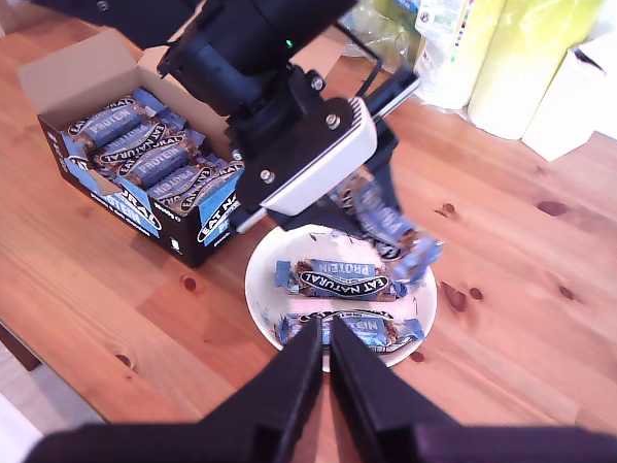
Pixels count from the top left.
How far from the camera would you say the spot at 110,91 is? Reply in plain English.
Answer:
The depth is 588 millimetres.
How far from the camera would you say the spot at 464,385 is? Reply in plain English.
Answer:
The depth is 447 millimetres.
How far from the camera would you say the spot at 227,23 is? Reply in plain English.
Answer:
The depth is 247 millimetres.
How far from the camera would you say the spot at 406,14 is? Reply in plain English.
Answer:
The depth is 729 millimetres.
How far from the camera would you say the spot at 9,105 is? Reply in plain English.
Answer:
The depth is 673 millimetres.
How far from the camera would you say the spot at 190,43 is? Reply in plain English.
Answer:
The depth is 256 millimetres.
